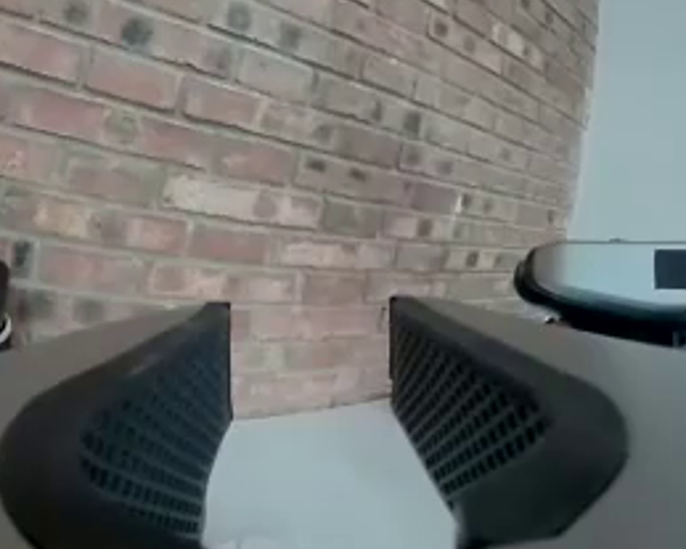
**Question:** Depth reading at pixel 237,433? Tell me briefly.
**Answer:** Looks like 62.6 cm.

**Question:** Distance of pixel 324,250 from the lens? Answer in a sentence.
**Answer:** It's about 62.4 cm away.

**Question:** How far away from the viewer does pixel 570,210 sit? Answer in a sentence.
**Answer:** The camera is 109.0 cm from pixel 570,210.

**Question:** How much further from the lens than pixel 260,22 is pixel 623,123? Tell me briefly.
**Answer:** 53.2 cm farther.

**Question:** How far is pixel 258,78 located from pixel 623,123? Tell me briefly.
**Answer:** approx 104.9 cm

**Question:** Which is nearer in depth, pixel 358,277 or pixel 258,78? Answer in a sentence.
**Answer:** The nearer one is pixel 258,78.

